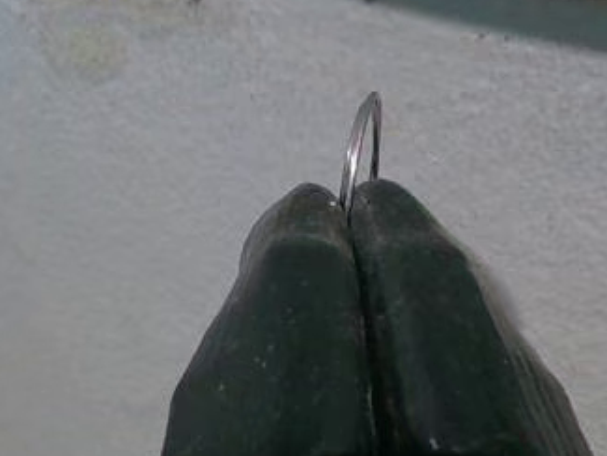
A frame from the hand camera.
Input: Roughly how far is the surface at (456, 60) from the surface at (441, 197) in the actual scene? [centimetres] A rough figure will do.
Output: roughly 4 centimetres
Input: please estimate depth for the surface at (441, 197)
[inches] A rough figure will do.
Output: roughly 7 inches
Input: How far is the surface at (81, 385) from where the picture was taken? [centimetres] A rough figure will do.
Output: roughly 34 centimetres
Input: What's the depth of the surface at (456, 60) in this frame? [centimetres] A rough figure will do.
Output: roughly 17 centimetres
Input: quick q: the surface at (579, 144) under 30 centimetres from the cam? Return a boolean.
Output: true
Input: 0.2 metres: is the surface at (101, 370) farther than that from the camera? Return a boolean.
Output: true
